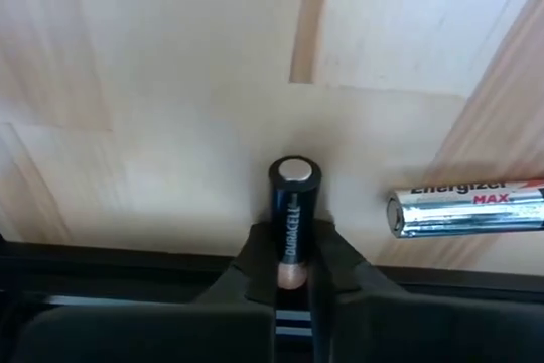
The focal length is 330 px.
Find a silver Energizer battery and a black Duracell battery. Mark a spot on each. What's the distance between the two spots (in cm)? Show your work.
Silver Energizer battery: at (473, 206), depth ≈ 8.2 cm
Black Duracell battery: at (292, 224), depth ≈ 8.7 cm
Gap across the image ≈ 4.6 cm
Depth gap = 8.7 − 8.2 = 0.5 cm
Total distance = √(gap across the image² + depth gap²) = √(4.6² + 0.5²) = 4.6 cm
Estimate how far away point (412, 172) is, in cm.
8.8
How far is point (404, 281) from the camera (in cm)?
11.4
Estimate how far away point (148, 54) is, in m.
0.072
